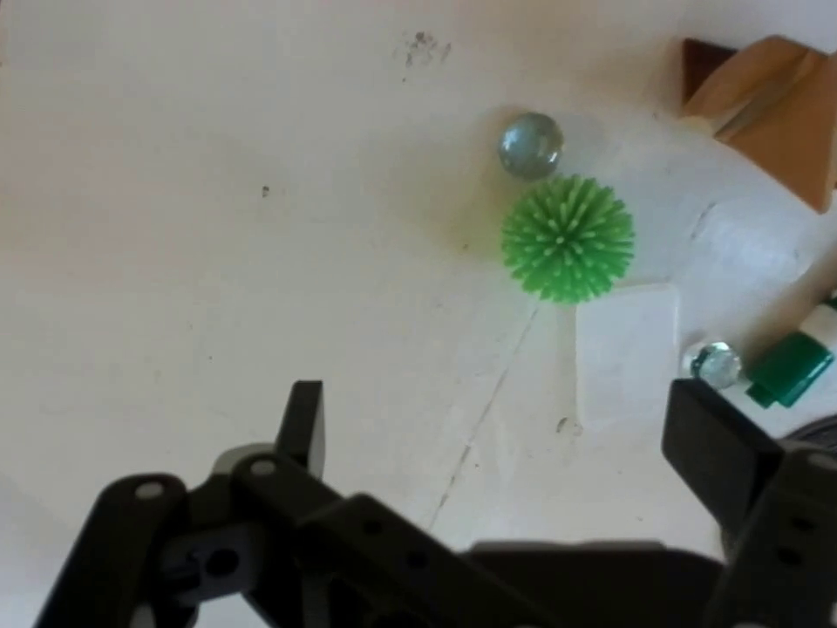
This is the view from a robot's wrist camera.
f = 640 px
<question>If the green spiky ball were nudged toward the picture's centre line, which way would it travel, left or right?</question>
<answer>Left</answer>
<question>Which way should the camera pan to bring the green spiky ball to the centre of the view, left or right?</question>
<answer>Right</answer>
